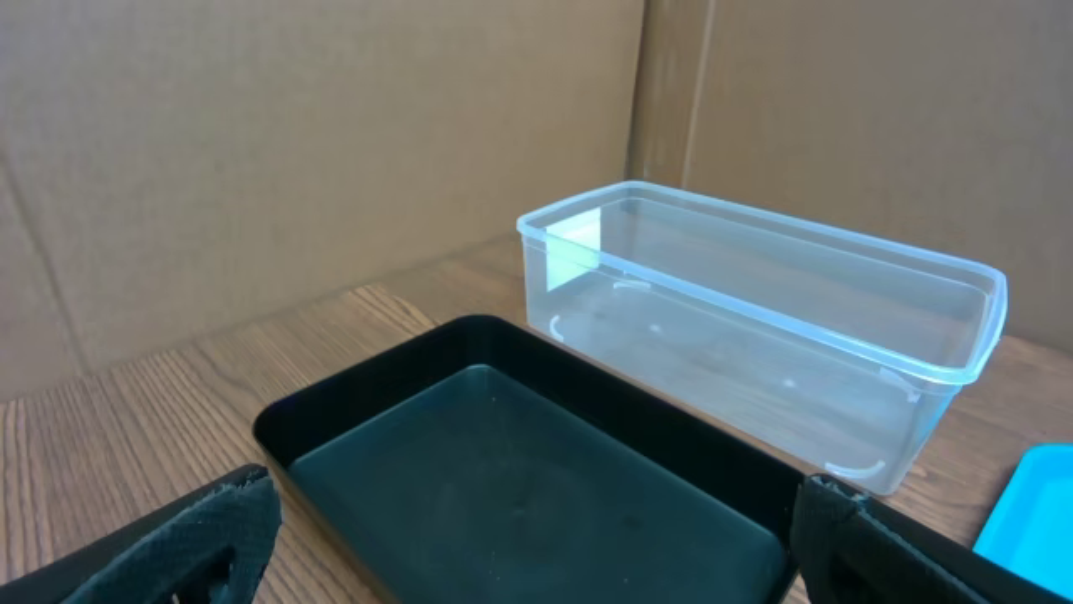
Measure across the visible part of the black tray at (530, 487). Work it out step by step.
Physical span ≈ 29.0 cm
Edges: (274, 461), (773, 459)
Apparent span = √((773 − 274)² + (461 − 459)²) = 499 px
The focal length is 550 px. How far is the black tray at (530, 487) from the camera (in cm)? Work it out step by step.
Distance from the camera = focal length × physical span ÷ apparent span = 550 × 29.0 ÷ 499 = 32.0 cm
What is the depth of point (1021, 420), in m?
0.392
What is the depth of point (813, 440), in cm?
33.7
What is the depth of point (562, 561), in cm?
28.1
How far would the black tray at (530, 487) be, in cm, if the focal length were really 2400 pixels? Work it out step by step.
Distance from the camera = focal length × physical span ÷ apparent span = 2400 × 29.0 ÷ 499 = 139.5 cm
